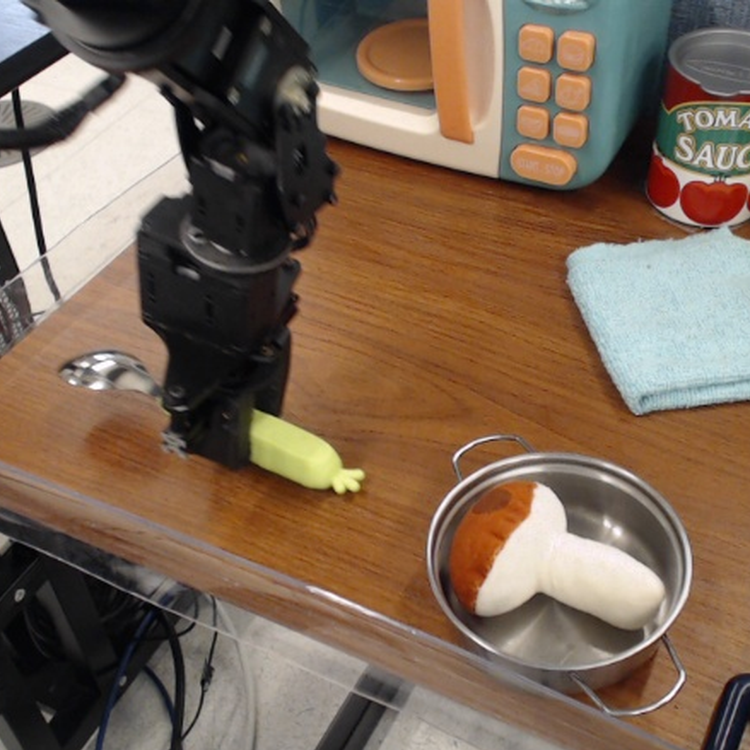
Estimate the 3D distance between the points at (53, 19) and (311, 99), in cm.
9.2
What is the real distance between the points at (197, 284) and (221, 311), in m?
0.01
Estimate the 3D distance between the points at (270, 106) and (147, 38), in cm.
7.2
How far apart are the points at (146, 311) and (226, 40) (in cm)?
14.0
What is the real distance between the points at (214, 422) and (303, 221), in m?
0.09
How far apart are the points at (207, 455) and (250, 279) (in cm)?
10.3
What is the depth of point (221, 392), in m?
0.41
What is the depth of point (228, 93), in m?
0.31
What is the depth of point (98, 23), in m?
0.26
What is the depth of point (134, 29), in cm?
25.7
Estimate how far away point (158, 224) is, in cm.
38.4
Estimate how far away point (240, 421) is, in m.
0.42
